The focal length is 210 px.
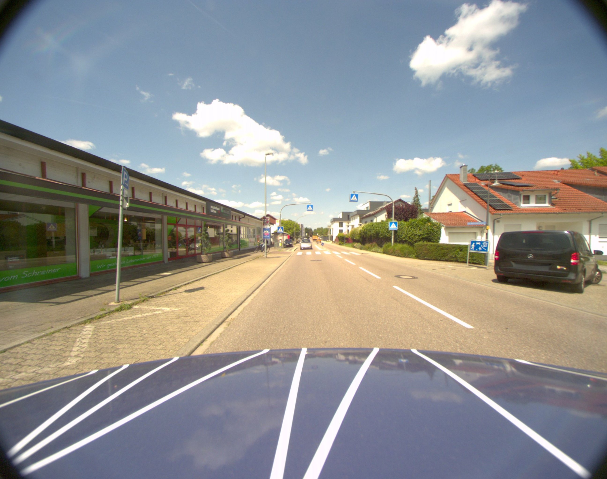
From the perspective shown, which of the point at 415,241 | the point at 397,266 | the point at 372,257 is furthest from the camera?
the point at 372,257

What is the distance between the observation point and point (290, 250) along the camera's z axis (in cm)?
2690

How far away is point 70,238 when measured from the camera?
754cm

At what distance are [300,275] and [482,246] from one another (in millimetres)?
10362

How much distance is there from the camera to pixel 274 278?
914 cm

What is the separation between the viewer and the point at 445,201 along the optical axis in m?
23.5

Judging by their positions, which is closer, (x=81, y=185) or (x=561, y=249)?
(x=561, y=249)

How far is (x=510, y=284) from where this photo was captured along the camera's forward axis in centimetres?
795

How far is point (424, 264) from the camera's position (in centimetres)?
1385

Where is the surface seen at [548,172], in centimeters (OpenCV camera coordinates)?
(2385, -676, 2084)

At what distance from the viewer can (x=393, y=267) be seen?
12.1 m

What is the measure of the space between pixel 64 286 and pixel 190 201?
8372 mm

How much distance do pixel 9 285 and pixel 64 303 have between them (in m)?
2.51

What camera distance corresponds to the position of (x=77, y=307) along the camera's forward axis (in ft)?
15.9

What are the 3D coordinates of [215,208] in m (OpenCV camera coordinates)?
(-5.88, -2.23, 14.08)

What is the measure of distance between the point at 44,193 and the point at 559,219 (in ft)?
89.4

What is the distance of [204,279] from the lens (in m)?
8.15

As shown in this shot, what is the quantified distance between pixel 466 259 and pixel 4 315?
19.0 meters

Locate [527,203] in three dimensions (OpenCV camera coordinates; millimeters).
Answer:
(16973, -2914, 16208)

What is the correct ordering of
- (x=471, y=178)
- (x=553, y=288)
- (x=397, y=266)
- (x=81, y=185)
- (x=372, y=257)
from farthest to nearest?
(x=471, y=178), (x=372, y=257), (x=397, y=266), (x=81, y=185), (x=553, y=288)

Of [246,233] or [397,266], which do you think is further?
[246,233]

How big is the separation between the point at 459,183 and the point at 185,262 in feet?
80.3

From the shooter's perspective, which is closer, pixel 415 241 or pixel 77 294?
pixel 77 294
